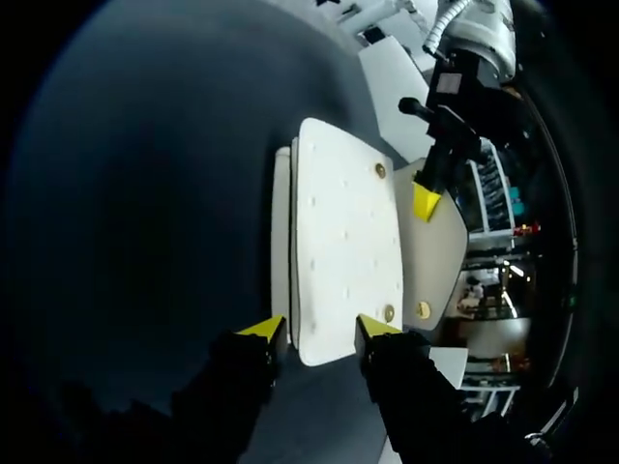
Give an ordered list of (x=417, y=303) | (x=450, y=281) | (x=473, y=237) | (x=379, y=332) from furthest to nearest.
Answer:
(x=473, y=237) > (x=417, y=303) > (x=450, y=281) > (x=379, y=332)

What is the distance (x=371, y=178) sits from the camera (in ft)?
0.65

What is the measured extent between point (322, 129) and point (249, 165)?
2.95 inches

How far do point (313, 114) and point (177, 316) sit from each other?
0.28 metres

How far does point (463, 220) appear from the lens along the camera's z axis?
0.16 metres

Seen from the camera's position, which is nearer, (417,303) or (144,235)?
(144,235)

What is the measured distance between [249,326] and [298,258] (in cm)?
7.7

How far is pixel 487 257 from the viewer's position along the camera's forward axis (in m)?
1.79

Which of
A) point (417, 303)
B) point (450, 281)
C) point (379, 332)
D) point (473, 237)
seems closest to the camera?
point (379, 332)

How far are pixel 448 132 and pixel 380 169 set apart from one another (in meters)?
0.09

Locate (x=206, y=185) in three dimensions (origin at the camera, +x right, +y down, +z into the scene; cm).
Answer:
(-9.0, -4.4, 14.1)

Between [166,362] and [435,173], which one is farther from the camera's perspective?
[435,173]

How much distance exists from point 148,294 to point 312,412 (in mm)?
223

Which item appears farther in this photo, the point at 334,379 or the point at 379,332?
the point at 334,379

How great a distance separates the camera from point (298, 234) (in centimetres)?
13.9

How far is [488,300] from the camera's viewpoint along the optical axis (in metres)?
2.62

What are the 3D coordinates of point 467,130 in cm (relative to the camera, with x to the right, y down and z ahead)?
(13.9, -10.4, 13.5)

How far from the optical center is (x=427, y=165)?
0.17 metres

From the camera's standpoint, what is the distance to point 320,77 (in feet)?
0.89

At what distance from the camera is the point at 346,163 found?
0.18 metres

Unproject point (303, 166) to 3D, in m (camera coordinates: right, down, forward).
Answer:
(-0.013, -0.056, 0.149)

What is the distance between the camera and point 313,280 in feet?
0.46

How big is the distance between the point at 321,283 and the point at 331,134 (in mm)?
133
